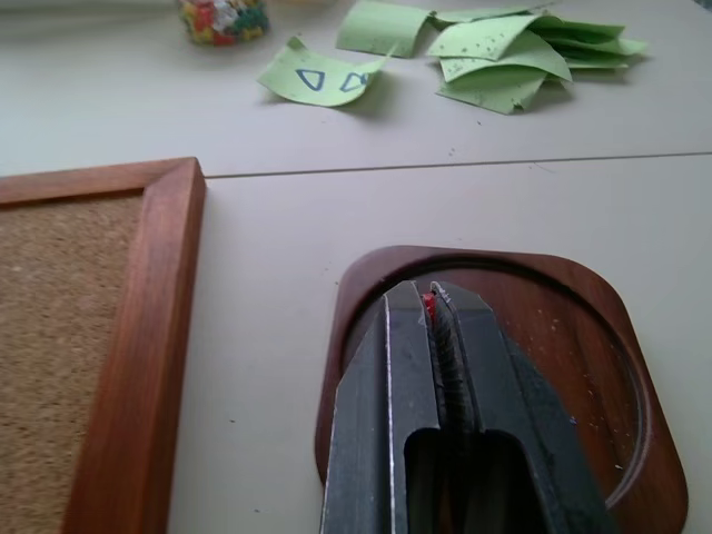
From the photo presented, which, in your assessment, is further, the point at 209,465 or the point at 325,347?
the point at 325,347

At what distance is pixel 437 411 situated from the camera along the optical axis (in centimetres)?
6.3

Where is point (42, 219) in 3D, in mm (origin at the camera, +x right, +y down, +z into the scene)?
(-126, -19, 178)

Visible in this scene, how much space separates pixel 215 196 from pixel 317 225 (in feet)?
0.170

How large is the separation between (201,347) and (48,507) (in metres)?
0.059

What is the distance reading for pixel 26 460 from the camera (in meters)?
0.120

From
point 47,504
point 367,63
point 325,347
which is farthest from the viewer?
point 367,63

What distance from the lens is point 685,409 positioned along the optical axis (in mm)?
135

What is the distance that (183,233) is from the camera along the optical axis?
6.52 inches

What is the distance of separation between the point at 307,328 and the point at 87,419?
0.236 ft

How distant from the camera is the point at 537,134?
0.757 feet

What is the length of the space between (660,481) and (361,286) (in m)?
0.100

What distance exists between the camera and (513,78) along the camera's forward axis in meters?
0.249

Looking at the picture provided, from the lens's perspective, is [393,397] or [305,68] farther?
[305,68]

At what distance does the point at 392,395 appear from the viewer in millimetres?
63

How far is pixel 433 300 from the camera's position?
86 millimetres

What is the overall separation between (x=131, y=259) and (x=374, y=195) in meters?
0.104

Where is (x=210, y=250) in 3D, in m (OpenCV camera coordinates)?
(-0.057, -0.007, 0.180)

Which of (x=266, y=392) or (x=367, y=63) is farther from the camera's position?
(x=367, y=63)

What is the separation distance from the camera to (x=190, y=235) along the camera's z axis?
0.173m

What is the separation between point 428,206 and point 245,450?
125 millimetres

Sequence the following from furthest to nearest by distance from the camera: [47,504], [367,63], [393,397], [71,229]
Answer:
[367,63] > [71,229] > [47,504] > [393,397]

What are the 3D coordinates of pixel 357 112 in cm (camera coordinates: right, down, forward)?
(0.4, -8.5, 24.3)
